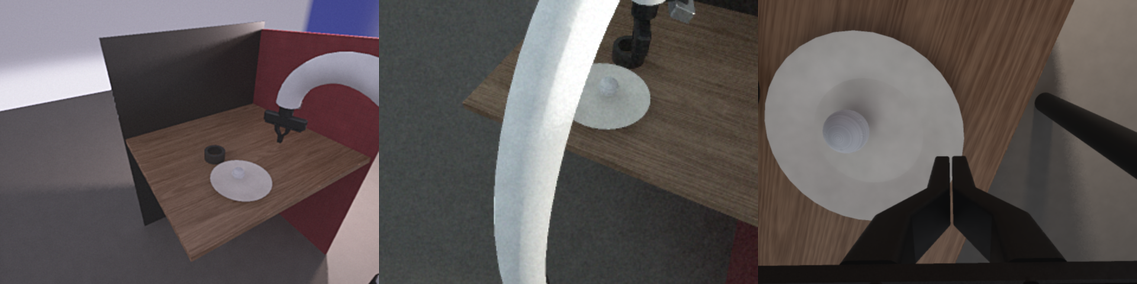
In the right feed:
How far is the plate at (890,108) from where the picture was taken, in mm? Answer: 354 mm
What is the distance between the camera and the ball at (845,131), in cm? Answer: 30.9 cm
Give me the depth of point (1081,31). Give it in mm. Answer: 1084 mm
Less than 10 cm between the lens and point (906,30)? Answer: Nope
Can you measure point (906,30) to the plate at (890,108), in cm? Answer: 10.3 cm
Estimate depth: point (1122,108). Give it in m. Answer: 1.192 m
